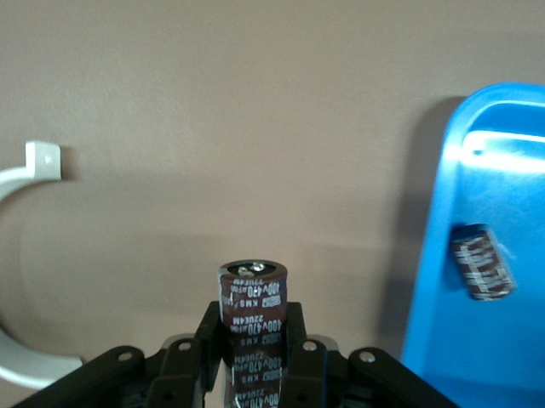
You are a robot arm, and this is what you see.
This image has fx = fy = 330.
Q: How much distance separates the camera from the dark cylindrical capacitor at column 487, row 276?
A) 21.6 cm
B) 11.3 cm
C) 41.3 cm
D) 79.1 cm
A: A
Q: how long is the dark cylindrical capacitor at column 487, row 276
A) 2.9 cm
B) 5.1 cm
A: B
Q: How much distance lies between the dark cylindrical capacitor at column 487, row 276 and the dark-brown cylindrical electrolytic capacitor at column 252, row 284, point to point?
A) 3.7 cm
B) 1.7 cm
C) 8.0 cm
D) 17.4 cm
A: D
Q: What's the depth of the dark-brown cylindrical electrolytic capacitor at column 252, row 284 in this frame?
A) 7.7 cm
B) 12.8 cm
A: B
